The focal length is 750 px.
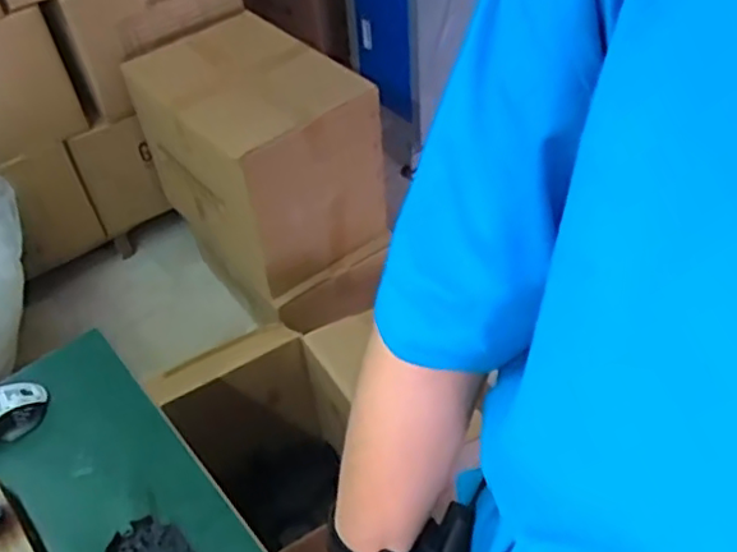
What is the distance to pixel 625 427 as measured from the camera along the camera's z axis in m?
0.29

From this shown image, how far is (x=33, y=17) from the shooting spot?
158.0 cm

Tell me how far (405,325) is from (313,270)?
1.38 metres

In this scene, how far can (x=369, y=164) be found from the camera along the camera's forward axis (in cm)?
175.9

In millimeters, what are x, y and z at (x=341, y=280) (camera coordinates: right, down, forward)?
(-63, 11, 1750)

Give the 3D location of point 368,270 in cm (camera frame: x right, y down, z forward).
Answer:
(-0.1, -1.3, 177.5)

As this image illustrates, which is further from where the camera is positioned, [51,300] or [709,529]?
[51,300]

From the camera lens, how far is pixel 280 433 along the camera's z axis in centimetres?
147.3

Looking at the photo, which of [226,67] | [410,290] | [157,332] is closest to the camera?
[410,290]

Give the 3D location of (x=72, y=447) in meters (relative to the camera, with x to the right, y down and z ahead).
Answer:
(-0.340, 0.197, 0.848)

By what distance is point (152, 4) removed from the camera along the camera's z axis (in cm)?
175.5

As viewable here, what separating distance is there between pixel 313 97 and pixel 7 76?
682 mm

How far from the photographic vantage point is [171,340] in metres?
1.91

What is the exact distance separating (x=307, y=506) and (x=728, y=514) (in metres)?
1.23

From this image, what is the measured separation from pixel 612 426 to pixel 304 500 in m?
1.21

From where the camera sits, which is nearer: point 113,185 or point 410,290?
point 410,290

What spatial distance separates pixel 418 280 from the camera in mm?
389

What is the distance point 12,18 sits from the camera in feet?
5.08

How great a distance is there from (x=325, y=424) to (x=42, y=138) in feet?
3.14

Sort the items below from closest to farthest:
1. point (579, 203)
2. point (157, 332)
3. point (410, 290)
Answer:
point (579, 203) < point (410, 290) < point (157, 332)

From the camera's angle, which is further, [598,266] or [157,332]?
[157,332]

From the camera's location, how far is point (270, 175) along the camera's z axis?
1.53m

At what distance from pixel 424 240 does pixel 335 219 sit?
1.39 metres
